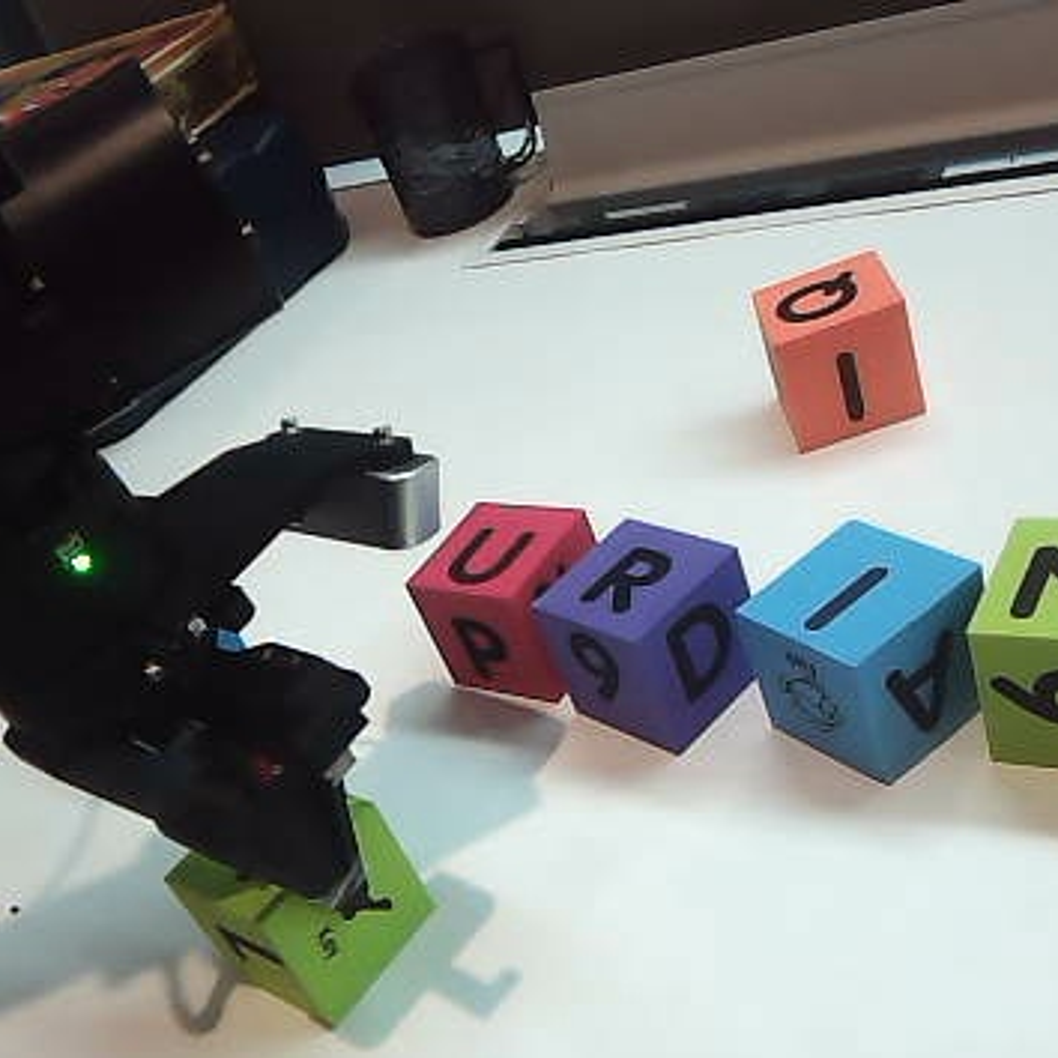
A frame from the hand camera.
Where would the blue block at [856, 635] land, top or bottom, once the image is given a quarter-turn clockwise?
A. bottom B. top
A.

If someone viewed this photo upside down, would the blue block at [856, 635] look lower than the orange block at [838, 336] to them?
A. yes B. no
B.

